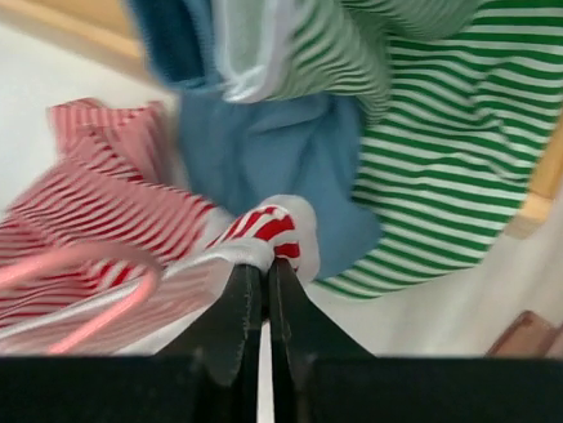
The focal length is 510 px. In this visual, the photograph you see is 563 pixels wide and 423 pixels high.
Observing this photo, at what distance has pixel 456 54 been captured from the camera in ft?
1.065

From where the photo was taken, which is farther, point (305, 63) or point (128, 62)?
point (128, 62)

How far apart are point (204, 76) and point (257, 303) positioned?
0.098m

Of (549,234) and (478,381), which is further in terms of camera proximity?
(549,234)

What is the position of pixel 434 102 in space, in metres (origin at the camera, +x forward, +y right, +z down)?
(0.322, 0.098, -0.069)

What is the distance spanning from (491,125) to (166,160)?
247 millimetres

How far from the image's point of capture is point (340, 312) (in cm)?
36.4

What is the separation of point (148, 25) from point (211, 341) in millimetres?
127

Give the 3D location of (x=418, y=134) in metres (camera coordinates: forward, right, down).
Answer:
(0.318, 0.086, -0.048)

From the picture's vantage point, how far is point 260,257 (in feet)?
0.450

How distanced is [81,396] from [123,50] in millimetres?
418

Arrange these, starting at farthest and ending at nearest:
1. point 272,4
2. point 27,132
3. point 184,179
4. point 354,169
1. point 27,132
2. point 184,179
3. point 354,169
4. point 272,4

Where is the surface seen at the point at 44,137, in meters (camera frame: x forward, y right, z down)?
(0.468, -0.224, -0.070)

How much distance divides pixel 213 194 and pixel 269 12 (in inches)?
9.60

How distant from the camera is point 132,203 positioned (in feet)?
1.173

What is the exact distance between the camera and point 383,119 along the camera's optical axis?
1.050 feet

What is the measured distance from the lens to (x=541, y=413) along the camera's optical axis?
3.3cm

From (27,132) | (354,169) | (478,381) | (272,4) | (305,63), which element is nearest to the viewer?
(478,381)

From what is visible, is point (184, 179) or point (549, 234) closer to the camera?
point (549, 234)

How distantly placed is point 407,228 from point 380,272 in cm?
3.6

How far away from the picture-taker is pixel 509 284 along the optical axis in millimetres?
344

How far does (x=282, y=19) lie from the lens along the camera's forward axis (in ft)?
0.486

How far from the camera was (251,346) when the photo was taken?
3.31 inches
